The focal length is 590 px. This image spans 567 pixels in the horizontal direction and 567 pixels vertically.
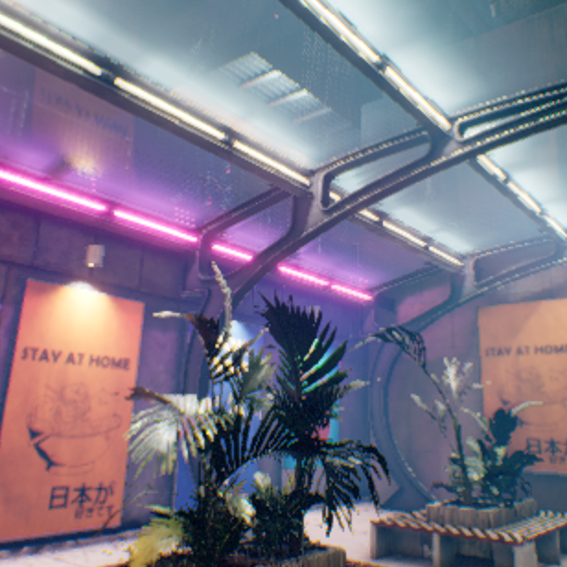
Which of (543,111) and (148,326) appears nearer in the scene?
(543,111)

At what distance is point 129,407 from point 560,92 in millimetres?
9717

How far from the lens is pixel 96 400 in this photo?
11678 mm

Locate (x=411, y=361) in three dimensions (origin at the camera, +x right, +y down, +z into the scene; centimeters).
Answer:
(409, 239, 1883)

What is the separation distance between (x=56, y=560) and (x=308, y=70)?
16081 mm

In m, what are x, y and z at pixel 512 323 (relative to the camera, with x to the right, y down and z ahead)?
(6.32, 1.02, 16.14)

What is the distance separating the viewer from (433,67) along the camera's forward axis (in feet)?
66.6

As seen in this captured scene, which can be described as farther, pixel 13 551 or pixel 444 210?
pixel 444 210

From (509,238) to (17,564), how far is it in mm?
14595

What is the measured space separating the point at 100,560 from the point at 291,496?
5089 millimetres

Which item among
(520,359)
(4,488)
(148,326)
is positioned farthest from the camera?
(520,359)

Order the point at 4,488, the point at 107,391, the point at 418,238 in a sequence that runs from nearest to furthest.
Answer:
the point at 4,488 < the point at 107,391 < the point at 418,238

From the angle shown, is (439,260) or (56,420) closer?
(56,420)

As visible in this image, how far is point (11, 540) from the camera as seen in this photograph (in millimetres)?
10389

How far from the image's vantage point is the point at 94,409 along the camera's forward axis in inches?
458

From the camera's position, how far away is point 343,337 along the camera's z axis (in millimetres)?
18794

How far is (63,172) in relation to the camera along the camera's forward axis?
11723 millimetres

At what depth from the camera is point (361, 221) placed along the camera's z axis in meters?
12.6

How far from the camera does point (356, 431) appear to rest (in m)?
18.8

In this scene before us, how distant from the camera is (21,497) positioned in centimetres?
1042

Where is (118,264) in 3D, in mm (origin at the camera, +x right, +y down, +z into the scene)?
(-3436, -463, 12483)

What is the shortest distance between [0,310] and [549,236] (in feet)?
42.6

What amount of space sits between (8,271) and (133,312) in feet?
8.78
